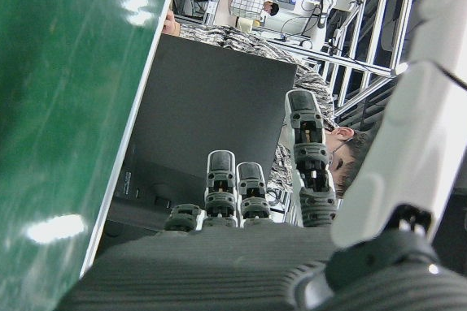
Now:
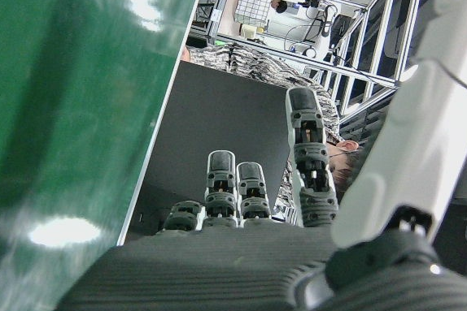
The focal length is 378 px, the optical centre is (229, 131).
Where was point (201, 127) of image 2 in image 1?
[193, 104]
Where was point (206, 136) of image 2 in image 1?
[198, 112]
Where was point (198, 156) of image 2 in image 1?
[192, 133]
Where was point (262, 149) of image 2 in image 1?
[254, 124]
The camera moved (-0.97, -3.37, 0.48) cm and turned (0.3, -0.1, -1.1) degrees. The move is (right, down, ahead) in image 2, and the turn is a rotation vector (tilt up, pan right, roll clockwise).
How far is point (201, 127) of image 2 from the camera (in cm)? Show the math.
Same point in image 1: (193, 104)
Lens distortion: small
Without the rotation = (193, 104) rotated by (-0.3, 0.1, 1.1) degrees = (194, 105)
Disparity in y = 105 − 127 = -22 px
Pixels from centre = 105 − 131 = -26 px
Depth = (focal length × move down − pixels from centre × move ahead) ÷ disparity = (378 × (-3.37) − (-26) × 0.48) ÷ (-22) = (-1273.86 − (-12.48)) ÷ (-22) = -1261.38 ÷ (-22) = 57.3 cm
